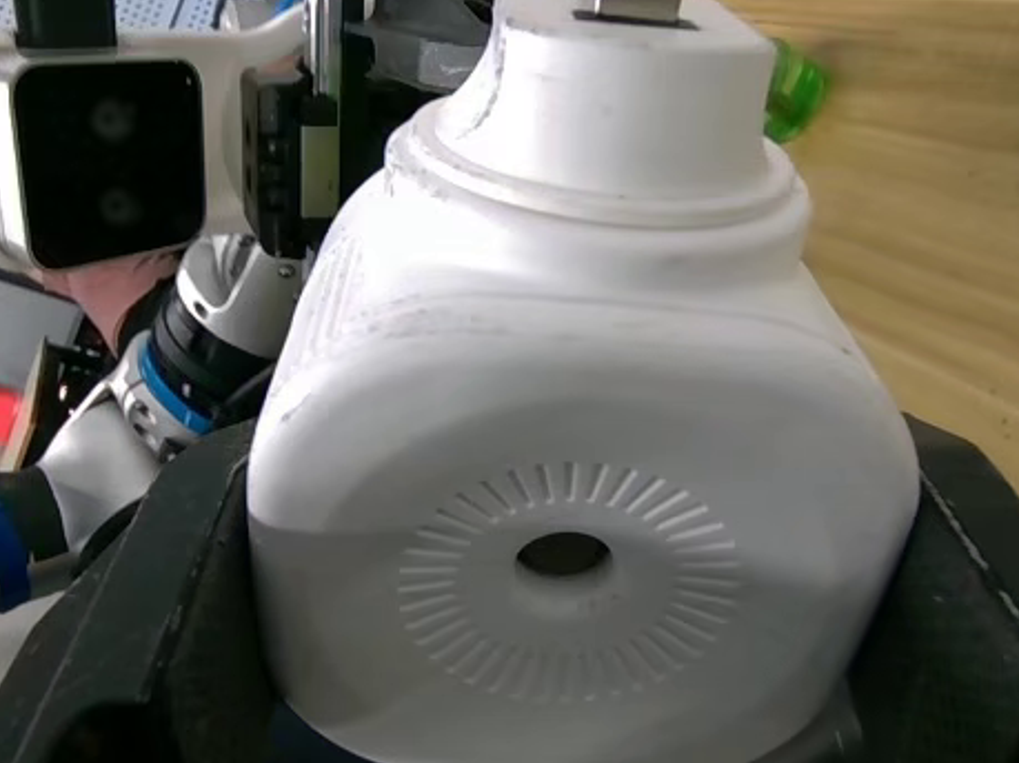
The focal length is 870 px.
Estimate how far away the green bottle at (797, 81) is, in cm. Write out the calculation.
Physical size: about 4.0 cm
Endpoints: (792, 137), (801, 51)
Apparent size = sqrt((801 - 792)^2 + (137 - 51)^2) = 86 px
Distance from the camera = focal length * physical size / apparent size = 870 * 4.0 / 86 = 40.5 cm
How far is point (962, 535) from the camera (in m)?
0.07
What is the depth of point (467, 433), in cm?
6.6
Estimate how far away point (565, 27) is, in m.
0.07
